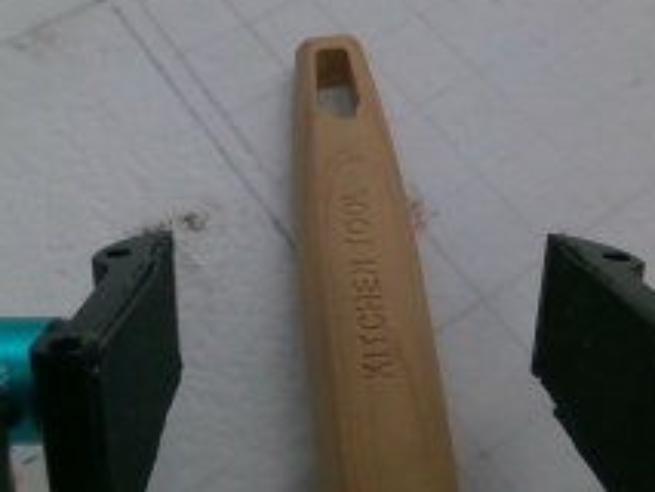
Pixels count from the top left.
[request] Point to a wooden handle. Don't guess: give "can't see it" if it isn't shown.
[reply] column 376, row 327
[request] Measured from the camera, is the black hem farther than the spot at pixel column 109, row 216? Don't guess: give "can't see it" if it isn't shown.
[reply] can't see it
